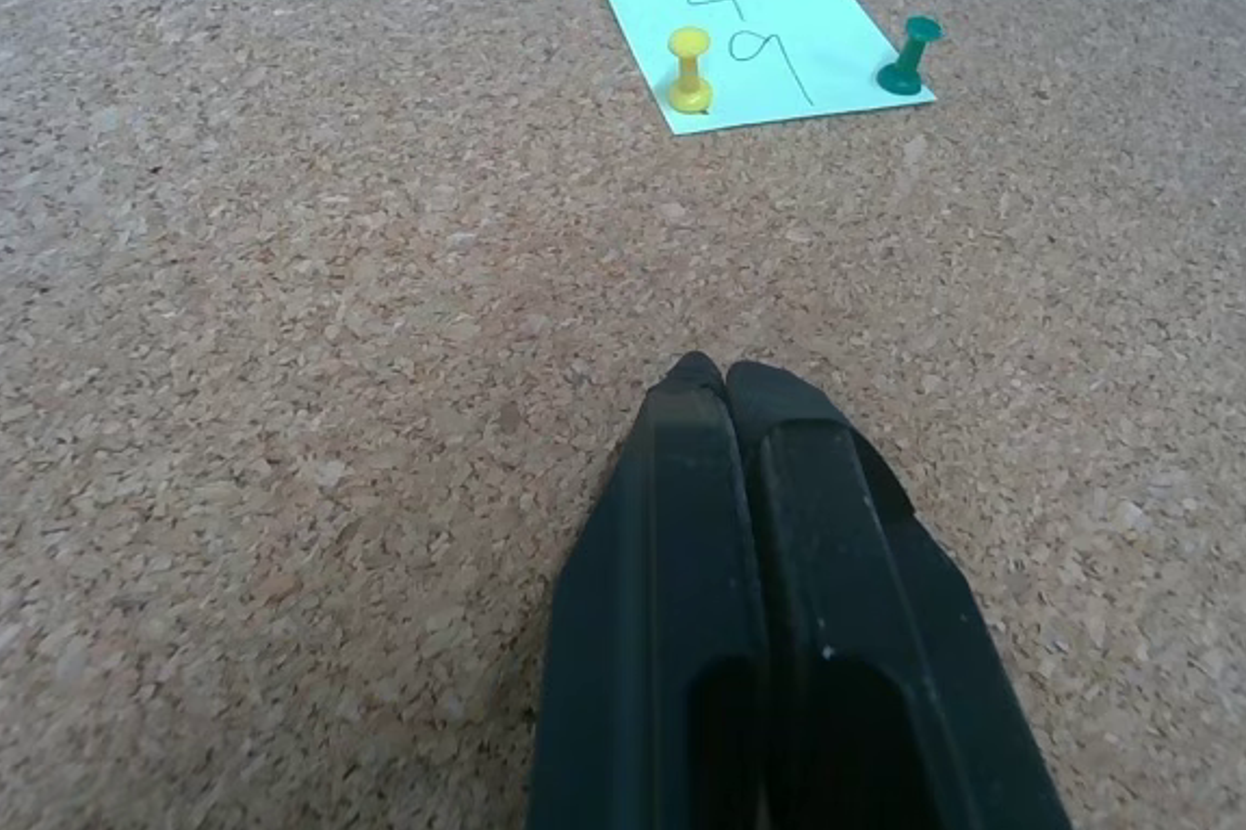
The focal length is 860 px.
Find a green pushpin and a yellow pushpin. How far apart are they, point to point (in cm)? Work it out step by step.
Green pushpin: at (900, 76), depth ≈ 15.6 cm
Yellow pushpin: at (692, 92), depth ≈ 14.6 cm
Offset across the image ≈ 3.9 cm
Depth offset = 15.6 - 14.6 = 1.0 cm
Total distance = √(offset across the image² + depth offset²) = √(3.9² + 1.0²) = 4.0 cm
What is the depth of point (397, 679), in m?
0.084
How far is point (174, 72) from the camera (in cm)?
13.8
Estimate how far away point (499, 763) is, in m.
0.080
